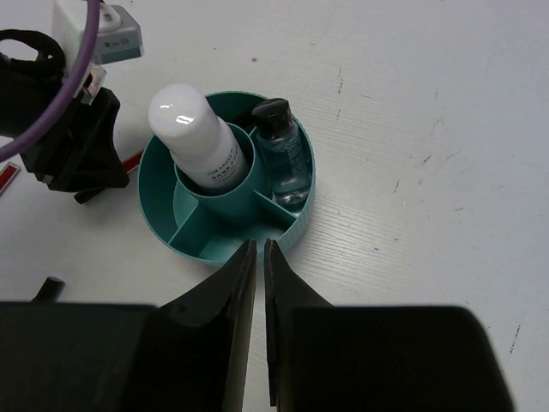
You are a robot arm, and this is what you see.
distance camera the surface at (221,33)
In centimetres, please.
42.7 centimetres
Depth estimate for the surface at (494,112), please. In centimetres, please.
35.6 centimetres
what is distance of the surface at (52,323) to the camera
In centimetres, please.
3.2 centimetres
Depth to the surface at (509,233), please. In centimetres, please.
32.2 centimetres
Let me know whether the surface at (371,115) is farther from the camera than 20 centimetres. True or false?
True
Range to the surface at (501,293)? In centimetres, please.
30.9 centimetres
